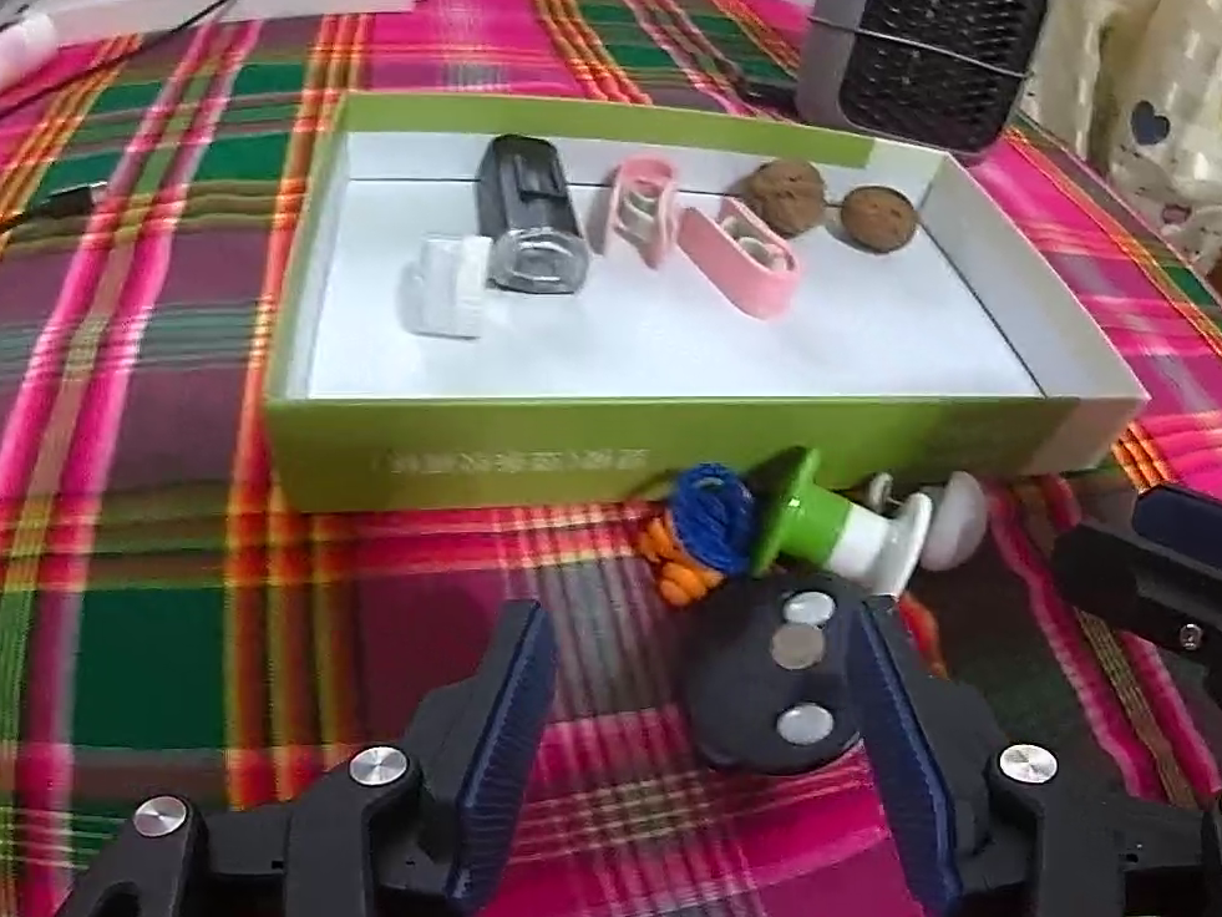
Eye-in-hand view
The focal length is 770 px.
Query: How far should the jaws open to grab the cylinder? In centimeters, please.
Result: 2.9 cm
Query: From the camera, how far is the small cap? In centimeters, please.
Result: 18.4 cm
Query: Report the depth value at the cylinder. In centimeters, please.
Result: 21.2 cm
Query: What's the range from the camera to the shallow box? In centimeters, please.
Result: 15.8 cm
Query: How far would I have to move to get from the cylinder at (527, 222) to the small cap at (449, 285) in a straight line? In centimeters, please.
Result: 3.9 cm
